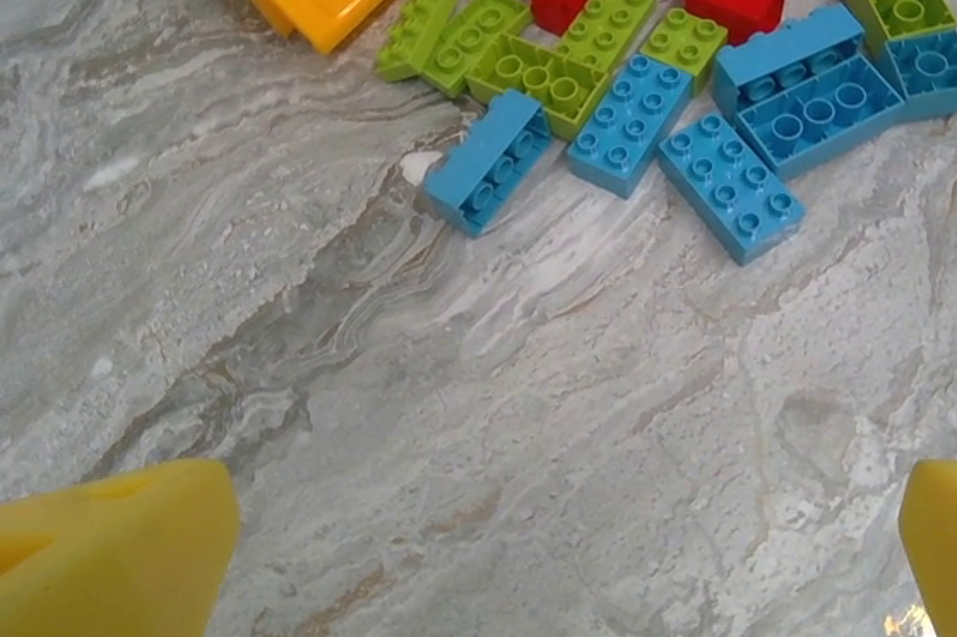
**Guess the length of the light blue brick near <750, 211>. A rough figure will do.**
0.06 meters end to end.

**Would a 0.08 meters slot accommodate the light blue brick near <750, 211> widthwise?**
Yep.

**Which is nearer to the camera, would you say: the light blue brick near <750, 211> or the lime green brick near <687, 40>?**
The light blue brick, it seems.

